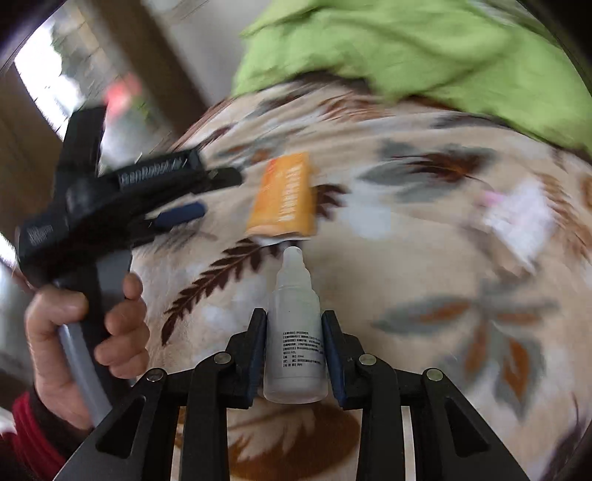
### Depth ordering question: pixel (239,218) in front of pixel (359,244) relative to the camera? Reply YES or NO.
NO

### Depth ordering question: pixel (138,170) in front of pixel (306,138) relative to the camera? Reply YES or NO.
YES

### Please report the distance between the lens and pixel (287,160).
21.6 centimeters

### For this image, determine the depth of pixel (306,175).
20.4 centimeters

